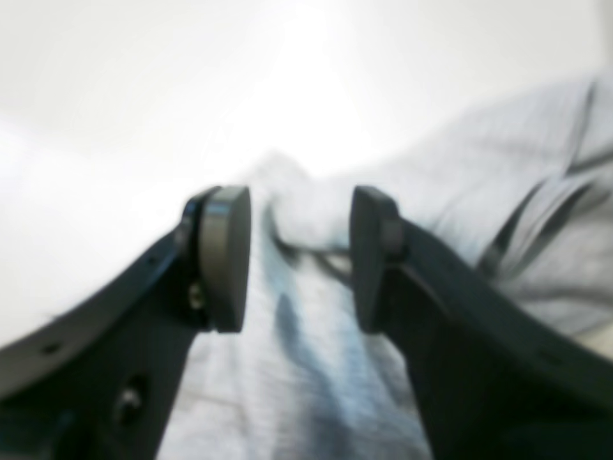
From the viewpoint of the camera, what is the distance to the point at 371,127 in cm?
24.8

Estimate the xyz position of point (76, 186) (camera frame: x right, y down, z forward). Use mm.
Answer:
(-181, -34, 271)

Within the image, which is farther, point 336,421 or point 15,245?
point 15,245

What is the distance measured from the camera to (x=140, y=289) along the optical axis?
0.070 metres

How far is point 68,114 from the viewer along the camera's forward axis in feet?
0.966

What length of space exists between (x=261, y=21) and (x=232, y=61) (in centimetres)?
4.4

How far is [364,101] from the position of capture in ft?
0.838

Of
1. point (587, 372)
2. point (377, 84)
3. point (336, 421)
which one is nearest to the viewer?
point (587, 372)

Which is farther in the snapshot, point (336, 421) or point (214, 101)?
point (214, 101)

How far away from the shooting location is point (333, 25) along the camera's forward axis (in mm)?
281

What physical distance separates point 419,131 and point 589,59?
124 millimetres

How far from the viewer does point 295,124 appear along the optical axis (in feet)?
0.846

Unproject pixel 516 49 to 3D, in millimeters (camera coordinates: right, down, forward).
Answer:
(148, -128, 250)

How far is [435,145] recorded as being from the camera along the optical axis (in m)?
0.233

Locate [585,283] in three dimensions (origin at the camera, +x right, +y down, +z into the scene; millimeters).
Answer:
(139, 27, 177)

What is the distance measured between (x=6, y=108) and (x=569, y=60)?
0.457 metres

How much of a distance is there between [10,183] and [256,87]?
219 mm

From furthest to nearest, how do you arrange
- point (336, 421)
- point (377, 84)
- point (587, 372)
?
1. point (377, 84)
2. point (336, 421)
3. point (587, 372)

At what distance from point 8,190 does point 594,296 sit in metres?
0.409

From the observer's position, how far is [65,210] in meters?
0.265

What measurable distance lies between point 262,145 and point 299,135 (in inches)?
1.09

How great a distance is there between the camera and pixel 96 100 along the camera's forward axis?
0.294 metres
